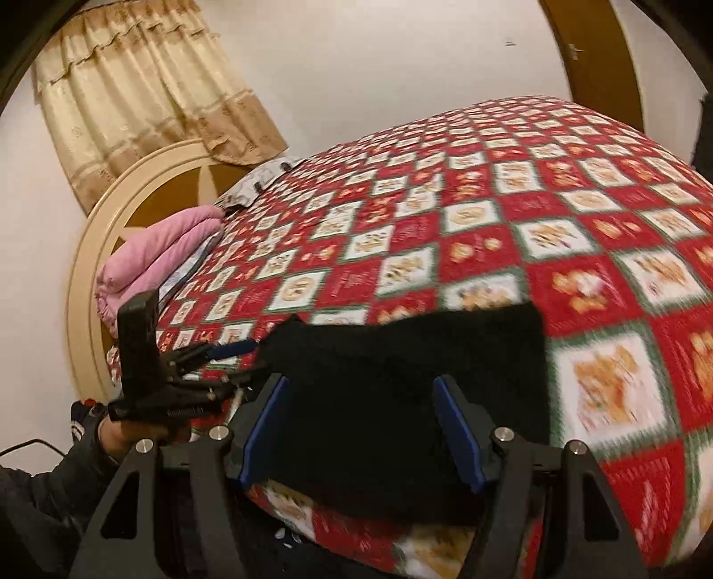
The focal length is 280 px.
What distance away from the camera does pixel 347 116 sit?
1.908 m

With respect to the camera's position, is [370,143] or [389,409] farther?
[370,143]

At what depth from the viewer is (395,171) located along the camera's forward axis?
65.0 cm

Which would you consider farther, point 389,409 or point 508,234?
point 508,234

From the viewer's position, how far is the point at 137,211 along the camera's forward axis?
0.887 metres

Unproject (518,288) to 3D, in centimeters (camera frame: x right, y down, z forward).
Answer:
(14.4, -1.6, 21.8)

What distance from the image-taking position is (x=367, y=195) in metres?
0.593

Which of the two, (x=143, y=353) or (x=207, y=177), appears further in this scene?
(x=207, y=177)

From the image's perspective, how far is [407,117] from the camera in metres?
1.834

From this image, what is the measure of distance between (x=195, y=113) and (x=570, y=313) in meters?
1.904

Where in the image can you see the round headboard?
[89, 249]

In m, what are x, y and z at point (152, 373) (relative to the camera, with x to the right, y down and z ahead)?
(-0.173, 0.057, 0.176)

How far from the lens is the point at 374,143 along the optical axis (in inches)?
41.40

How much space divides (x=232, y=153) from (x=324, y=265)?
4.839 ft

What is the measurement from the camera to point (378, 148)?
883mm

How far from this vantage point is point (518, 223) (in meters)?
0.291

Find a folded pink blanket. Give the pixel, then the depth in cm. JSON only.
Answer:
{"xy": [161, 254], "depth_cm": 71.4}

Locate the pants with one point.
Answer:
[401, 348]

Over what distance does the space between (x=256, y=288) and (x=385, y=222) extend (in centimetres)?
26.3

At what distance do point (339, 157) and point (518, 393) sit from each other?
1.189 metres
